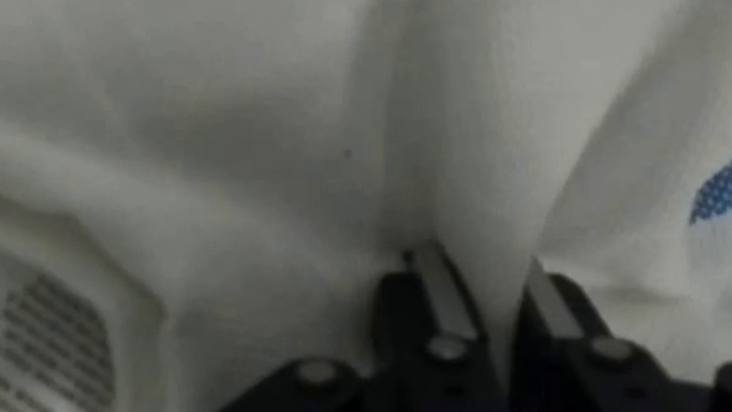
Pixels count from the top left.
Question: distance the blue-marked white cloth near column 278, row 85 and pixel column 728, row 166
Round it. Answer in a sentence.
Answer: Taking depth into account, the blue-marked white cloth near column 278, row 85 and pixel column 728, row 166 are 0.09 m apart.

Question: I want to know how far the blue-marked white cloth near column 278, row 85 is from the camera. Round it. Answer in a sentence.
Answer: From the lens, the blue-marked white cloth near column 278, row 85 is about 0.15 m away.

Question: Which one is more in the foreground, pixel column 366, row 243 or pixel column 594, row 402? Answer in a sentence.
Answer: Between pixel column 594, row 402 and pixel column 366, row 243, the nearer to the camera turns out to be pixel column 594, row 402.

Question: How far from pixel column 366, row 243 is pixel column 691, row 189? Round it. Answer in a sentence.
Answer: Going straight from pixel column 691, row 189 to pixel column 366, row 243 covers 0.06 m.

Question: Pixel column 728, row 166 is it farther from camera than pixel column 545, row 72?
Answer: Yes

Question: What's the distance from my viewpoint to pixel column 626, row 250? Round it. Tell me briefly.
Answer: Pixel column 626, row 250 sits 0.17 m from the camera.

